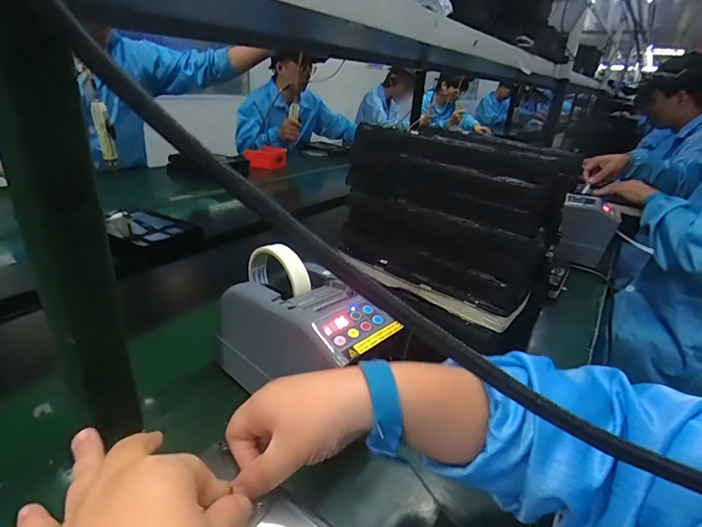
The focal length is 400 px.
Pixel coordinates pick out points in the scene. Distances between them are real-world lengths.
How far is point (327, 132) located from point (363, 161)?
178.8 cm

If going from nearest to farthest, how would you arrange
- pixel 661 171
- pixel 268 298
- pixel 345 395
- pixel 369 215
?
pixel 345 395, pixel 268 298, pixel 369 215, pixel 661 171

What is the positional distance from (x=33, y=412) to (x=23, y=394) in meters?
0.061

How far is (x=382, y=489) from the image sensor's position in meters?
0.349

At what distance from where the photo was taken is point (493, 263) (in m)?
0.462

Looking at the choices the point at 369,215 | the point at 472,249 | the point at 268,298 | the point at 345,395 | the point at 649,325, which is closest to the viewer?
the point at 345,395

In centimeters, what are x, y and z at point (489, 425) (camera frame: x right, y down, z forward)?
(8.9, 10.4, 25.4)

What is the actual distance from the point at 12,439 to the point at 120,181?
1202 mm

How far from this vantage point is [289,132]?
173.8 centimetres

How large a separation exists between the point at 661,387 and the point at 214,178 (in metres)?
1.403

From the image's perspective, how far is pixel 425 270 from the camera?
0.512 m

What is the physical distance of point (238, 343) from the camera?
42.7cm

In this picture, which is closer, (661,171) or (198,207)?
(661,171)

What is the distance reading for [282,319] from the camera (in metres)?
0.354

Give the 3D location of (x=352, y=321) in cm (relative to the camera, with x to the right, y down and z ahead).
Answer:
(0.1, 5.2, 35.8)

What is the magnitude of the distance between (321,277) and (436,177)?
0.184 metres

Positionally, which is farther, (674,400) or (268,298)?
(268,298)

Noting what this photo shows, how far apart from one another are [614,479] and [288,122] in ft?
5.641

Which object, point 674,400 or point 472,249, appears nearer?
point 674,400

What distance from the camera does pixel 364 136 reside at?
1.638 feet

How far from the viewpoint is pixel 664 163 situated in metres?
1.209

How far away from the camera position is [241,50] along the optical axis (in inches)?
53.78

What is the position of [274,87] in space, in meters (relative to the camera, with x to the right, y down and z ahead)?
(-0.360, -0.827, 1.871)
